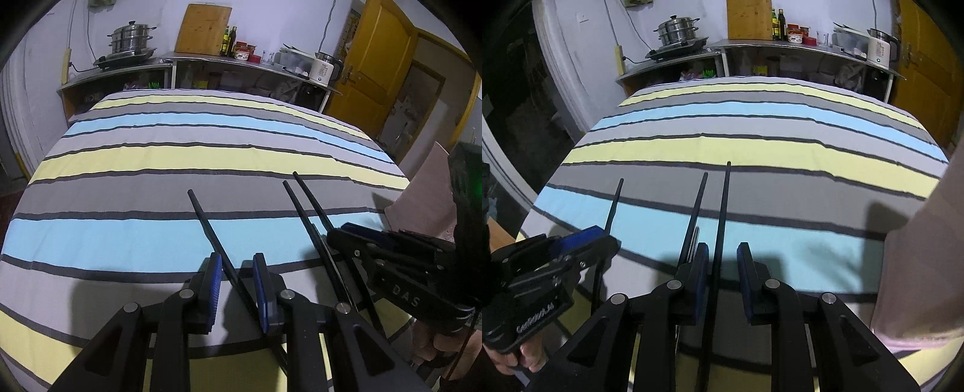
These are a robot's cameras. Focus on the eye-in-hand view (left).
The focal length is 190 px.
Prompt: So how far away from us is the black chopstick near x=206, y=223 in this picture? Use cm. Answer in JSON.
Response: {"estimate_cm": 14.4}

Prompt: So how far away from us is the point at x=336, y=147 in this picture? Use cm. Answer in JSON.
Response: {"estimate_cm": 29.8}

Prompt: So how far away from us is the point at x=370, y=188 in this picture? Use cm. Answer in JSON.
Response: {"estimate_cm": 23.9}

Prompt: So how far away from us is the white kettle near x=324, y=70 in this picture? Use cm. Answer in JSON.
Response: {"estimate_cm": 83.5}

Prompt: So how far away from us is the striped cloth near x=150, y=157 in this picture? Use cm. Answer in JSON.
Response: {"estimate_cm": 17.9}

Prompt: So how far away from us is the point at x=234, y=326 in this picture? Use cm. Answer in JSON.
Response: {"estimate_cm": 10.1}

